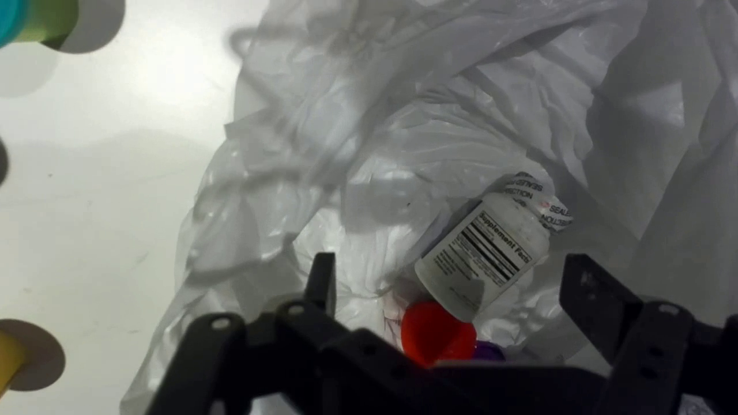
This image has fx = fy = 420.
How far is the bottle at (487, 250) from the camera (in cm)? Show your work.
Physical size ≈ 8.2 cm
Edges: (436, 300), (547, 193)
Size in the image = √((547 − 436)² + (300 − 193)²) = 154 px
Distance = focal length × physical size ÷ size in the image = 420 × 8.2 ÷ 154 = 22.4 cm
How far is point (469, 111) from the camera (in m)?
0.236
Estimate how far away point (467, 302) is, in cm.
22.8
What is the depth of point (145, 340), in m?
0.264
